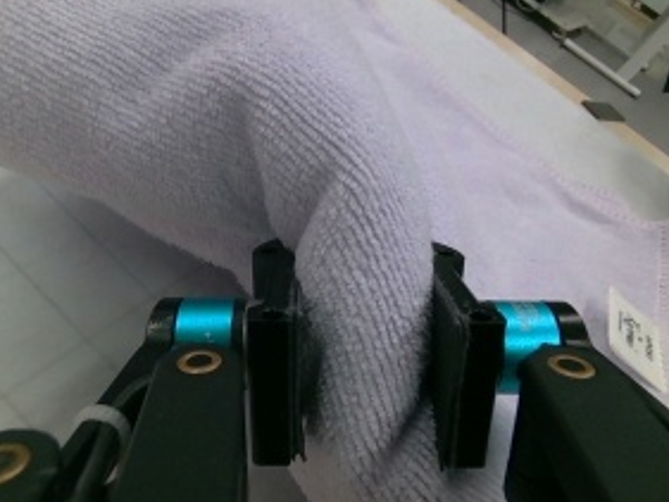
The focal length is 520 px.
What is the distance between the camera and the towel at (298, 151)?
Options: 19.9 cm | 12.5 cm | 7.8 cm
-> 7.8 cm
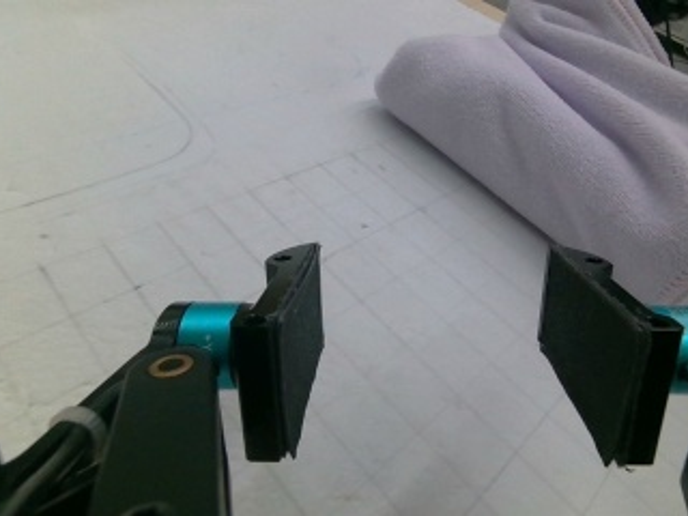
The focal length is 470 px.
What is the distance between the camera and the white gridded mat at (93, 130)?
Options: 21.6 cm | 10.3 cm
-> 21.6 cm
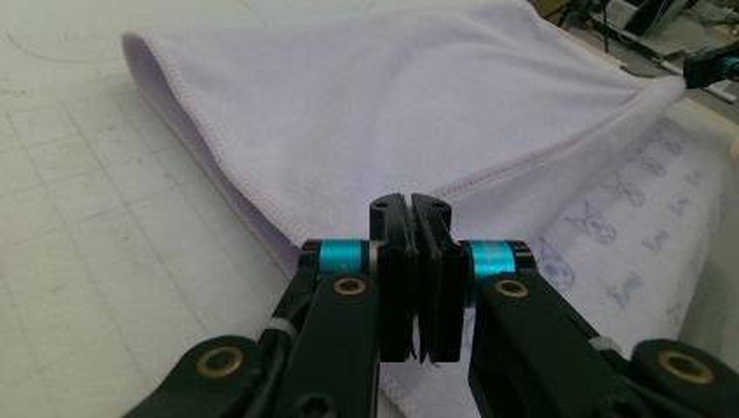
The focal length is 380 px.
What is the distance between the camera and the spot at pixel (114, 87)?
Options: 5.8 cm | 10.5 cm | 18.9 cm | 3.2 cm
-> 18.9 cm
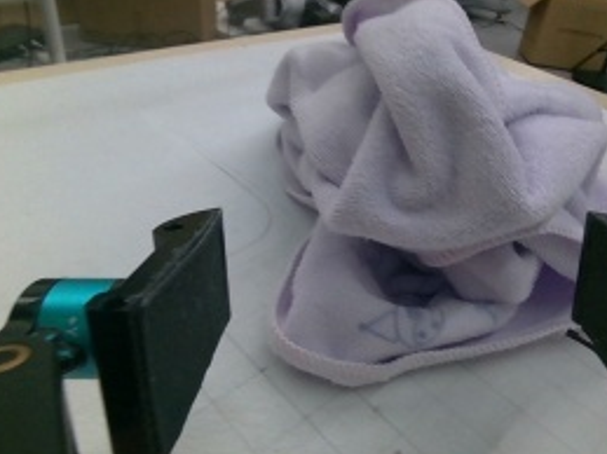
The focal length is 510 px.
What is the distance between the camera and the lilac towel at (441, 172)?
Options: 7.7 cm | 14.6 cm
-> 14.6 cm
